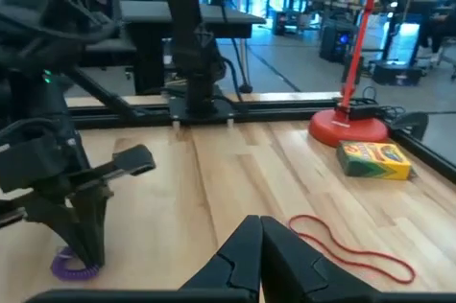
Along whichever side is longest, how long is the yellow-green crayon box @ [370, 159]? Answer: 10.6cm
